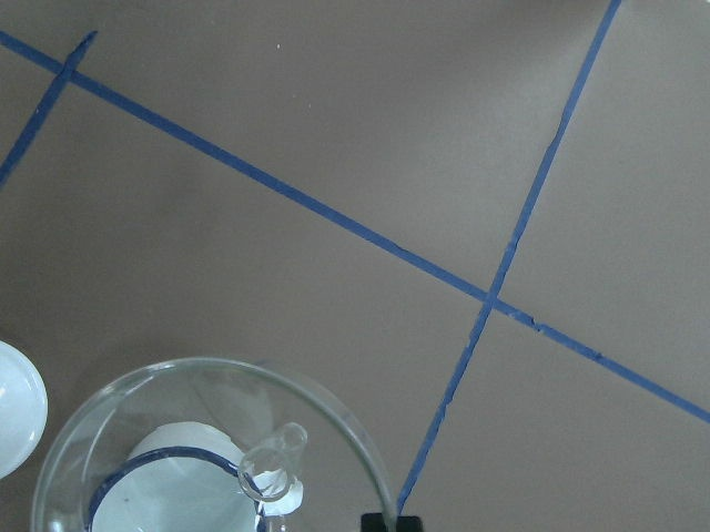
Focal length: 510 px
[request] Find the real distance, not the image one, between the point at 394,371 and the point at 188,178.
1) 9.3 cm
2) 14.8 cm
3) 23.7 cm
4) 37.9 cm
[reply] 3
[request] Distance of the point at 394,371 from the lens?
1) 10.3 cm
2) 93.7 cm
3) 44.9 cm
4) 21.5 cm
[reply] 3
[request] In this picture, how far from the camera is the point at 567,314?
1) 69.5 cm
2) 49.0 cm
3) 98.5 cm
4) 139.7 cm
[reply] 2
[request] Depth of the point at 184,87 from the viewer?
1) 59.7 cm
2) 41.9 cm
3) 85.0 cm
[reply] 2
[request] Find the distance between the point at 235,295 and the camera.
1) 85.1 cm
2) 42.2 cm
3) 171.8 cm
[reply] 2
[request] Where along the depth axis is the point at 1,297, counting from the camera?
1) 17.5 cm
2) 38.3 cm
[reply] 2
